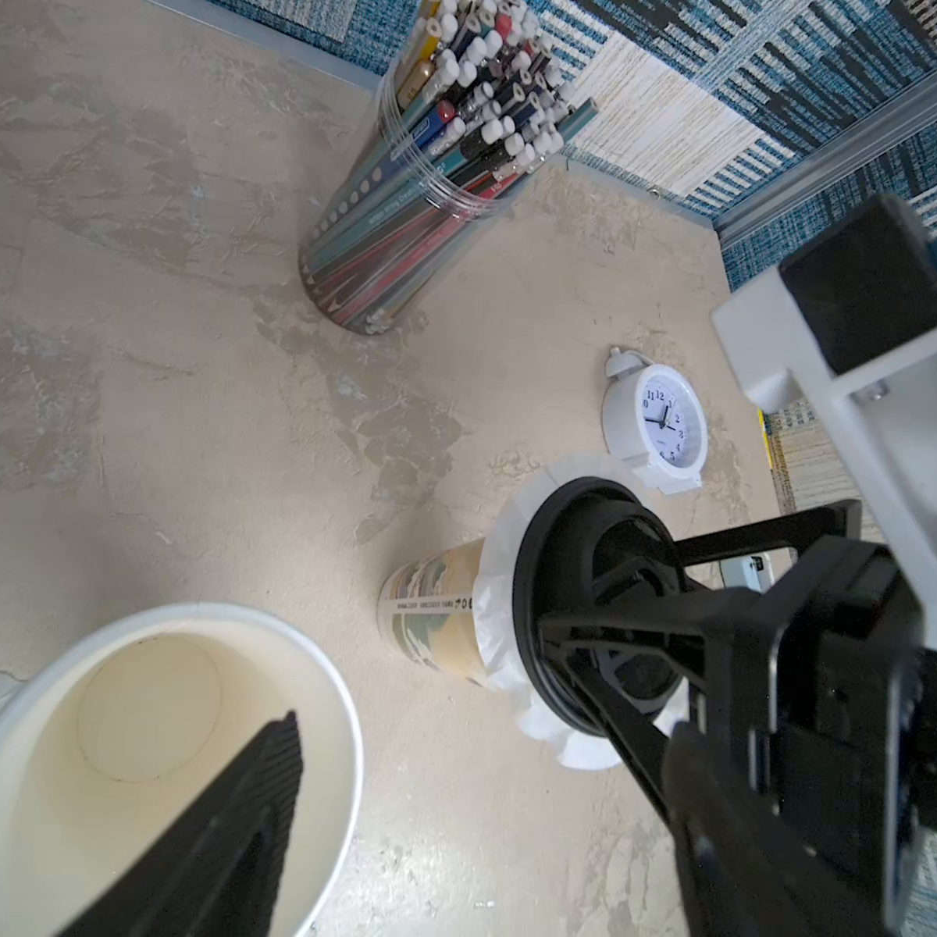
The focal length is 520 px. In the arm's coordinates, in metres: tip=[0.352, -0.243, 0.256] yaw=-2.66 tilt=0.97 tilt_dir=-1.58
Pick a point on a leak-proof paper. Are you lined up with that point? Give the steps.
Leak-proof paper: at (493, 618)
Spot straight below the gripper: (349, 718)
Error right in the picture ≈ 0.058 m
Error up in the picture ≈ 0.028 m
Picture right, in the arm's axes = (cos(yaw), sin(yaw)) = (cos(-2.66), sin(-2.66)) = (-0.886, -0.463)
Picture up, in the arm's axes = (-sin(yaw), cos(yaw)) = (0.463, -0.886)
Move = error right × picture right + error up × picture up = 0.058 × (-0.886, -0.463) + 0.028 × (0.463, -0.886) = (-0.038, -0.052) m
Goal = tip + move = (0.352, -0.243) + (-0.038, -0.052) = (0.314, -0.295) m
Length of the move = √((-0.038)² + (-0.052)²) = 0.064 m
Lined up (within 0.02 m)? 0.064 ≥ 0.02, so no
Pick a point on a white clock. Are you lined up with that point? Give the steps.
White clock: at (661, 426)
Spot straight below the gripper: (349, 718)
Error right in the picture ≈ 0.341 m
Error up in the picture ≈ 0.207 m
Picture right, in the arm's axes = (cos(yaw), sin(yaw)) = (cos(-2.66), sin(-2.66)) = (-0.886, -0.463)
Picture up, in the arm's axes = (-sin(yaw), cos(yaw)) = (0.463, -0.886)
Move = error right × picture right + error up × picture up = 0.341 × (-0.886, -0.463) + 0.207 × (0.463, -0.886) = (-0.206, -0.341) m
Goal = tip + move = (0.352, -0.243) + (-0.206, -0.341) = (0.146, -0.584) m
Length of the move = √((-0.206)² + (-0.341)²) = 0.398 m
Lined up (within 0.02 m)? 0.398 ≥ 0.02, so no
